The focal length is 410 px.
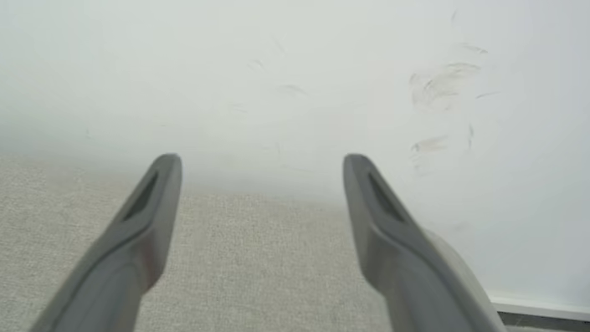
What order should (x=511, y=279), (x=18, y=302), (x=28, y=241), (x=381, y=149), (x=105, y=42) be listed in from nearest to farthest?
(x=18, y=302)
(x=28, y=241)
(x=105, y=42)
(x=381, y=149)
(x=511, y=279)

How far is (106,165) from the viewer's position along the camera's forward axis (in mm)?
576

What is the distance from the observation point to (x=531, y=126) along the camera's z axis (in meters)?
0.594

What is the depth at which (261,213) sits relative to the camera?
0.420m

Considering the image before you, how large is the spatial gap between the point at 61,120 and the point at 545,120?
664mm

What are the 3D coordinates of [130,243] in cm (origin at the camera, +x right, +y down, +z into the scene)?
(-3.1, 1.5, 7.5)

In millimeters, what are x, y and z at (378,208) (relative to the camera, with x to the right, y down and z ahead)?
(18, 9, 90)

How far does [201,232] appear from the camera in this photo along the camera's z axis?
373 mm

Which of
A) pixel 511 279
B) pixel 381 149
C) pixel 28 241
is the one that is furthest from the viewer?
pixel 511 279

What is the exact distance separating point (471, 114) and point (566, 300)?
0.500 meters

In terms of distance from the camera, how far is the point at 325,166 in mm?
604

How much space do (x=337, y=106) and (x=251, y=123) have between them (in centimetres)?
11.8

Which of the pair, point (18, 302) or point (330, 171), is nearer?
point (18, 302)

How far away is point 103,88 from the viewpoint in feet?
1.671

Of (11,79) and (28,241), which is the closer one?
(28,241)

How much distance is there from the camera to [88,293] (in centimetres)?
6.5

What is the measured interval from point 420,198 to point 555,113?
215 millimetres

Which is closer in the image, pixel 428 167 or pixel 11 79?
pixel 11 79

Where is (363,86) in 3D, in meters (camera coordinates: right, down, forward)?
(0.088, -0.104, 0.537)

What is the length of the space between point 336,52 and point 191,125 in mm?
216

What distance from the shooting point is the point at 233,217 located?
0.403 metres

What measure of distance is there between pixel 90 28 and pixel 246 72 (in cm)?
19.5

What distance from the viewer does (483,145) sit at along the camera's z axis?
604 mm
